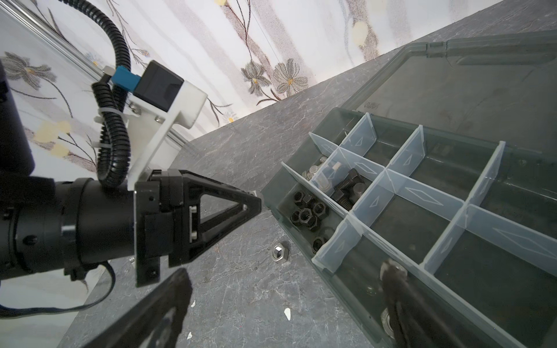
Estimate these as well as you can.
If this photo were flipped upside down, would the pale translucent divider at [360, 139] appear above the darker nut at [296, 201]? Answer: no
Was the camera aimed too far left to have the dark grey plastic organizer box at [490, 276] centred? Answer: yes
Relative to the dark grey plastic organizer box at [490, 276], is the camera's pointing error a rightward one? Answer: no
